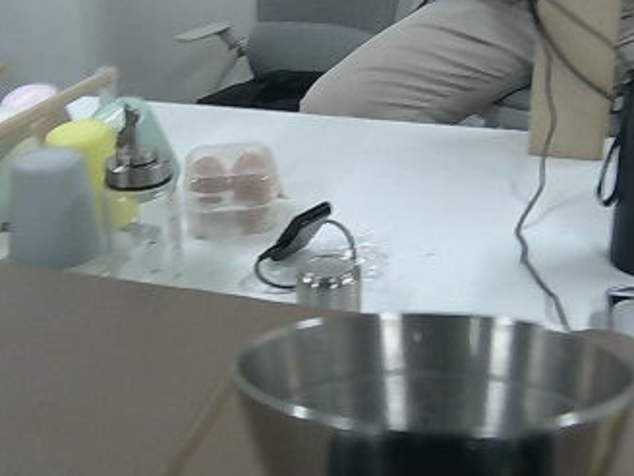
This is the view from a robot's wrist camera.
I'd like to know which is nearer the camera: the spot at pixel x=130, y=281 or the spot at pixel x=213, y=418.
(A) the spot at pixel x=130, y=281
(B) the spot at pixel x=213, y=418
B
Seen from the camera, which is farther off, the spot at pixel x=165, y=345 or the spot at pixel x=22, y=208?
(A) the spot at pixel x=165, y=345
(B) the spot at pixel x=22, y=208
B
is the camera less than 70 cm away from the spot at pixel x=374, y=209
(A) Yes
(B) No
B
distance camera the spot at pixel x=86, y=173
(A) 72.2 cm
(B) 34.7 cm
A
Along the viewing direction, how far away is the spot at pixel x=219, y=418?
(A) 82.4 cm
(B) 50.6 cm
B
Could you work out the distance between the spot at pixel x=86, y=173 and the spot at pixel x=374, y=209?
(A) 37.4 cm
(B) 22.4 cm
A
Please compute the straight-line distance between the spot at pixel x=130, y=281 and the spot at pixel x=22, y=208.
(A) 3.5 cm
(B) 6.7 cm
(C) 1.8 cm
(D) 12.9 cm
D
